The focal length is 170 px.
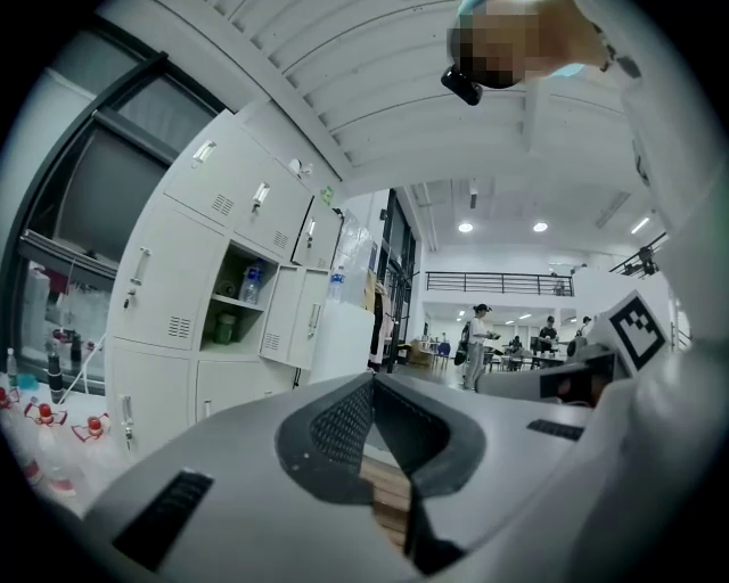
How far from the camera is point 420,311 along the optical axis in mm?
5515

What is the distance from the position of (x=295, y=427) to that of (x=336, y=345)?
0.942m

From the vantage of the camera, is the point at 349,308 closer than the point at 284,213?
No

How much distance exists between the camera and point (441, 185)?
14.154ft

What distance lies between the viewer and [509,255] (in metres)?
5.198

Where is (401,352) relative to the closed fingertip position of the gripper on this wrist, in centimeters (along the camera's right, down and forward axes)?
(95.7, 167.0, 447.9)

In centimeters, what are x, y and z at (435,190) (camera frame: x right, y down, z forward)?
(205.7, -300.0, 452.7)

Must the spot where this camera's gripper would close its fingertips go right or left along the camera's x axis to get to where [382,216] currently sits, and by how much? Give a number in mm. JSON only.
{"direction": "right", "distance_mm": 251}

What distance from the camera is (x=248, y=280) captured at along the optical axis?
0.731 metres

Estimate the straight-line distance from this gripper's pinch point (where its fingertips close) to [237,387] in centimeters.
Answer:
75.7

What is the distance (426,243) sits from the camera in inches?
252.31

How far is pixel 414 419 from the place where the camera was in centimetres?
6.8

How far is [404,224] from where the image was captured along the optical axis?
5.459 metres

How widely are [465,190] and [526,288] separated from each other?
13.094 feet

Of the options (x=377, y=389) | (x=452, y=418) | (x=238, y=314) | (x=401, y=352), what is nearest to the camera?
(x=452, y=418)

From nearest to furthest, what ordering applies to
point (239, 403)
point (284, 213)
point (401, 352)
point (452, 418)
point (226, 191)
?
point (452, 418) → point (226, 191) → point (239, 403) → point (284, 213) → point (401, 352)

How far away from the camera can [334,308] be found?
942mm

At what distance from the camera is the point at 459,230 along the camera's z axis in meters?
5.699

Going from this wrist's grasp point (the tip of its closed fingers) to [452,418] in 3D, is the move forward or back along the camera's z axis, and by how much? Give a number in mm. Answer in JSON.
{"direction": "back", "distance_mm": 56}

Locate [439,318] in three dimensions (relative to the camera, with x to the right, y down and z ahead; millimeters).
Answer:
(2584, 988, 5852)

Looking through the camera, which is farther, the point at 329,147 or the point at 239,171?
the point at 329,147

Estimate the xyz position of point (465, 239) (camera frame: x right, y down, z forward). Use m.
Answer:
(3.793, -1.974, 5.971)

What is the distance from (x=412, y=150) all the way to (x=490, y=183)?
4182 millimetres

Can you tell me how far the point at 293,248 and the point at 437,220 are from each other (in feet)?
19.735

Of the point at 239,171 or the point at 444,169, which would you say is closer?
the point at 239,171

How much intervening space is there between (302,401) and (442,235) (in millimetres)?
7037

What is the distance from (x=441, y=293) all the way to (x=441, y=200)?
3.141 m
